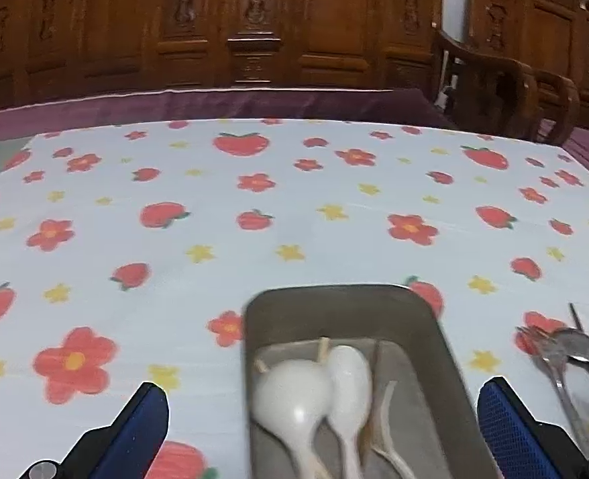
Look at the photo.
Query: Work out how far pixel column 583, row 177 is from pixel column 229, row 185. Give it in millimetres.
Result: 615
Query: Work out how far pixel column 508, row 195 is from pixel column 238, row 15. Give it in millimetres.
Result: 1002
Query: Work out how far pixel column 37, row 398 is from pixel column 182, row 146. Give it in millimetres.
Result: 405
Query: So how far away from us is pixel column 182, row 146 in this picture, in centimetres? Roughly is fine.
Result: 56
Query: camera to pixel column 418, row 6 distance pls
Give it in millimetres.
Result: 1143
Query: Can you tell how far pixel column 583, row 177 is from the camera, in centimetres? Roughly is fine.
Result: 61
